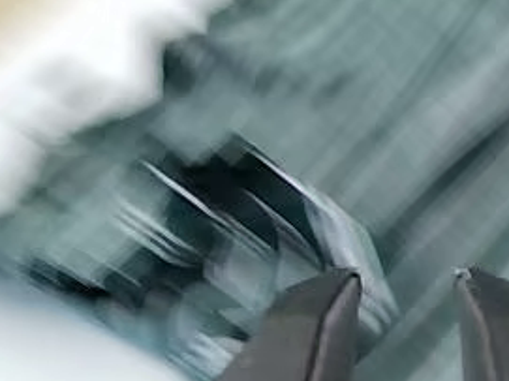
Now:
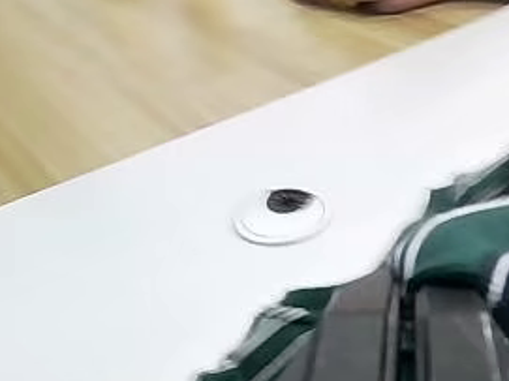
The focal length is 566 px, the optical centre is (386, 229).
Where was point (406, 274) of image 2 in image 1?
on the gripper
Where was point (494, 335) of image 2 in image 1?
on the gripper
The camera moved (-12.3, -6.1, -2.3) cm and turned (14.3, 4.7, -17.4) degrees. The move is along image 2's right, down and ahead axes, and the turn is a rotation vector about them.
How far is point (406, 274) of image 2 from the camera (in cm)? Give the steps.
Match in image 1: it moves with the camera, so can't triangulate
Depth ≈ 8.7 cm
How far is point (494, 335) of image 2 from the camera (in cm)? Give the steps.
Match in image 1: it moves with the camera, so can't triangulate
Depth ≈ 7.4 cm
